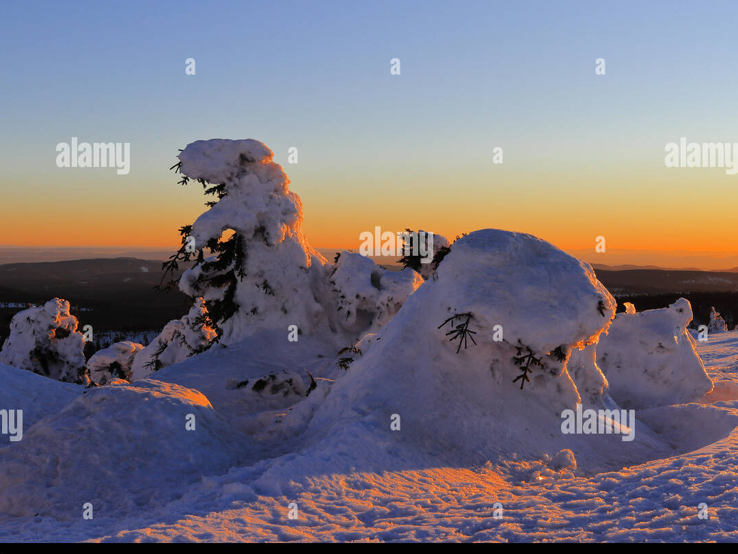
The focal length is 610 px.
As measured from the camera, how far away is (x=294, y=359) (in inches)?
785

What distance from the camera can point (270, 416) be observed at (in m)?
13.1

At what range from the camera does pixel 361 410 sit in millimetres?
10180

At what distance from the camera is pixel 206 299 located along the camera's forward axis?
2248 centimetres

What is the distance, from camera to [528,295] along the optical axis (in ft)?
33.8

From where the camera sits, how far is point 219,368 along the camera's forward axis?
726 inches

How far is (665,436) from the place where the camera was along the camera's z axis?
1253cm

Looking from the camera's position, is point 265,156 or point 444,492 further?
point 265,156

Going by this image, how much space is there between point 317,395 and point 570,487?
5881mm

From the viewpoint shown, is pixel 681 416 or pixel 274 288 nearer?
pixel 681 416

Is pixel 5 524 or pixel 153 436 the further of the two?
pixel 153 436

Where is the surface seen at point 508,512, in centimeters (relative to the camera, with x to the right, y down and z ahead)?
(161, 273, 697)

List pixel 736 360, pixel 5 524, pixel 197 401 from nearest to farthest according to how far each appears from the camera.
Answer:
1. pixel 5 524
2. pixel 197 401
3. pixel 736 360

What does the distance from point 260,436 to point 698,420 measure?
9143mm

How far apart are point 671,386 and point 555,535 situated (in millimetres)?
11746

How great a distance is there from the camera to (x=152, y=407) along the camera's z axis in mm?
9942

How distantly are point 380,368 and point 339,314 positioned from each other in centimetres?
1130

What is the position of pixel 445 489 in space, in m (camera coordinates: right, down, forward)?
(1.05, 2.91, 8.29)

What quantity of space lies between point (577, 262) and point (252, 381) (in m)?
9.62

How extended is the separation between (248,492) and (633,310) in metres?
15.6

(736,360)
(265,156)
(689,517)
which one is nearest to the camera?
(689,517)

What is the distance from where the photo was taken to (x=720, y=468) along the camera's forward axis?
7912 mm

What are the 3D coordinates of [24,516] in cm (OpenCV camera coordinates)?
(-452, 314, 818)
